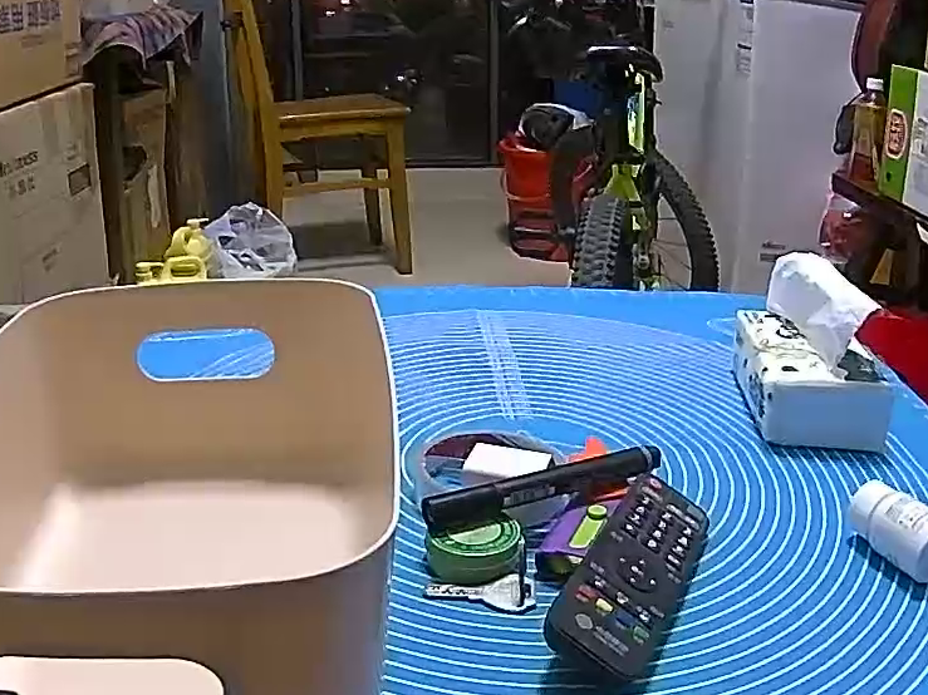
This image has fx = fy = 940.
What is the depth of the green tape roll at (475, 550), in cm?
48.4
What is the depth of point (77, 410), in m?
0.55
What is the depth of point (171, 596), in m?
0.27
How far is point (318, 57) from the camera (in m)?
3.25
